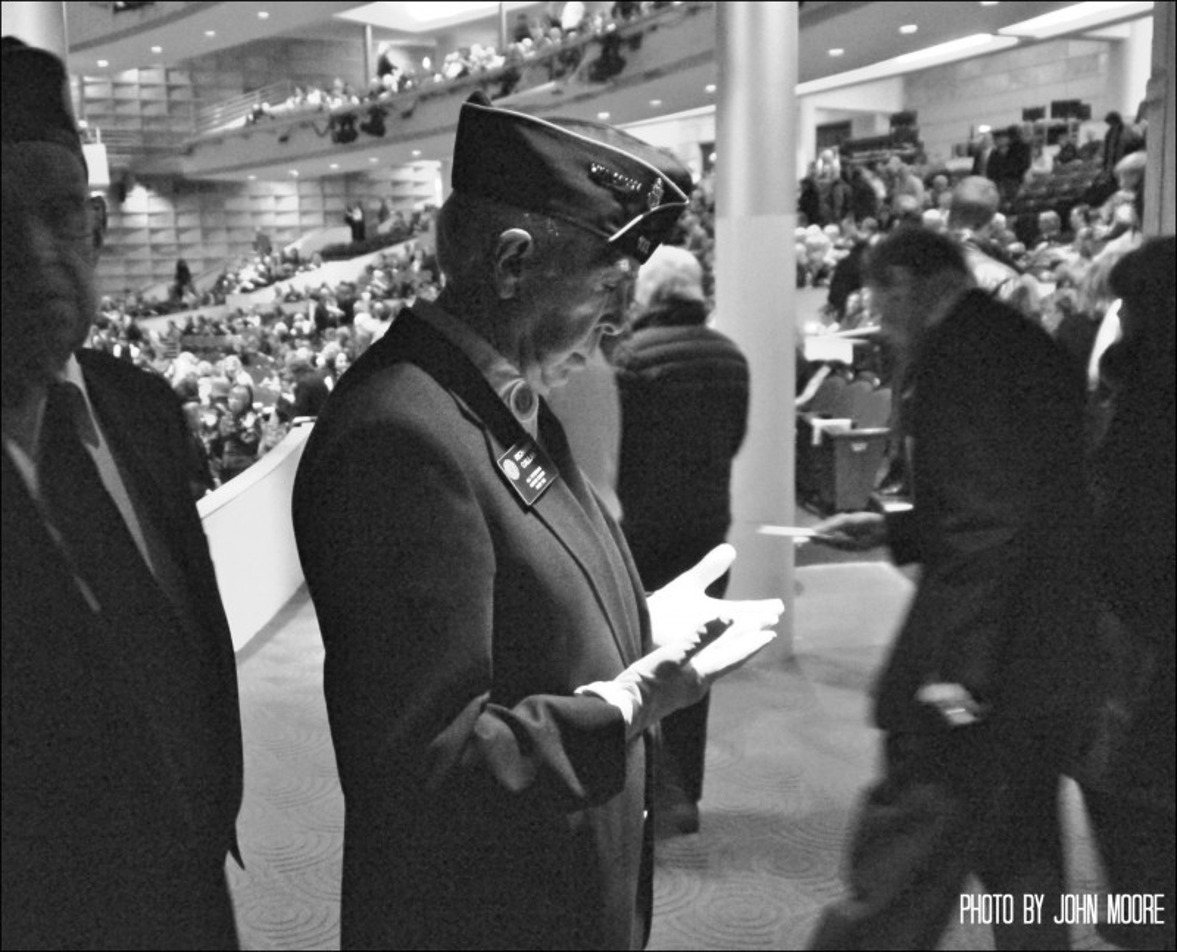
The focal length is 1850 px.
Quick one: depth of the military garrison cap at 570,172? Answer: 2.1 m.
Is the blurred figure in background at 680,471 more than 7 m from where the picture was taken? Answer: No.
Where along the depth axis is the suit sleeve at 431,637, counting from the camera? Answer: 2.0 m.
